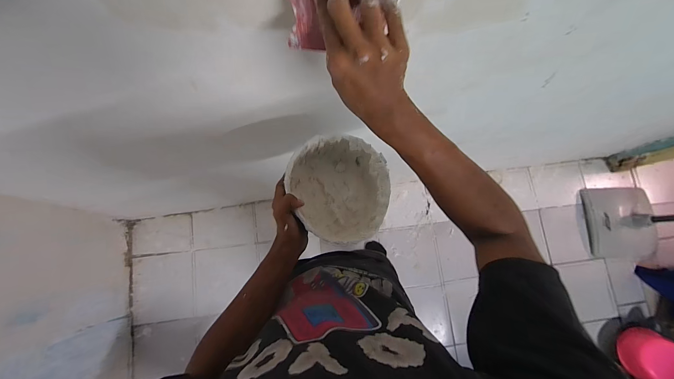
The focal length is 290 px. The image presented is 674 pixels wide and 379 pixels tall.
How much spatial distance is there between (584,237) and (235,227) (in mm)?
1692

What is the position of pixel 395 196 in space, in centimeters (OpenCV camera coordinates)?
(28.0, 3.2, 137.1)

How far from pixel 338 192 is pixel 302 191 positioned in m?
0.070

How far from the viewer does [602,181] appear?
140.0 cm

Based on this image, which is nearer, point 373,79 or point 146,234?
point 373,79

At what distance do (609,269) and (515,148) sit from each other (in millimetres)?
728

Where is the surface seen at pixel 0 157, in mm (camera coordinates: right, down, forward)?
(-712, -68, 607)

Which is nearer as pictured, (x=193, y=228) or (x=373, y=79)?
(x=373, y=79)

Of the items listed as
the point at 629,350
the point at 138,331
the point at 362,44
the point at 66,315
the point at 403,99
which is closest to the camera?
the point at 362,44

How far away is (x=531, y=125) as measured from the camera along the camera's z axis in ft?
4.529

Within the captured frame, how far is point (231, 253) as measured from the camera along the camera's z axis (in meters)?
1.339

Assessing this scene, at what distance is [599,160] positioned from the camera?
137.4cm

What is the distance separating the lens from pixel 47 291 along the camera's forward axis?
30.69 inches

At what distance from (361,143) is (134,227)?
115.1 centimetres

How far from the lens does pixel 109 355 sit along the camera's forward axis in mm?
1050

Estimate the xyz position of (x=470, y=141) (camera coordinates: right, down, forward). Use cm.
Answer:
(67.6, -24.3, 145.0)

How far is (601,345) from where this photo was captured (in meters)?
1.408

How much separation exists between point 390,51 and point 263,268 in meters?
0.351

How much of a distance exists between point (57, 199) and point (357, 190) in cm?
81.0

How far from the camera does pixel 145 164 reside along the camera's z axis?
778 mm

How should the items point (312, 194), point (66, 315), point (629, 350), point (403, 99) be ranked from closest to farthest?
1. point (403, 99)
2. point (312, 194)
3. point (66, 315)
4. point (629, 350)

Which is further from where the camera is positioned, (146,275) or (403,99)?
(146,275)

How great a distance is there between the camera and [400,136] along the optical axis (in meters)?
0.327
